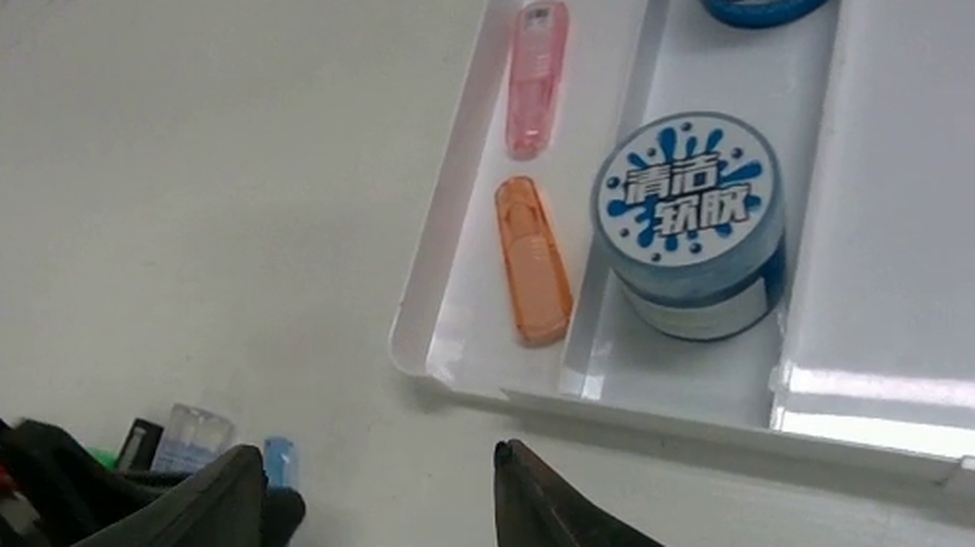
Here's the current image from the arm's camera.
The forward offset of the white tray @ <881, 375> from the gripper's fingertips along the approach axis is 92 mm.
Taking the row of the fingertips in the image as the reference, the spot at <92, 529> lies below it.
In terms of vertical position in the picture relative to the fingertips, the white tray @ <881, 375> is further up.
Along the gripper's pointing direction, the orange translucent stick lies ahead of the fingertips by 164 mm.
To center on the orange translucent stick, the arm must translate right.
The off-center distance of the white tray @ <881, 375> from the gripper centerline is 182 mm to the right.
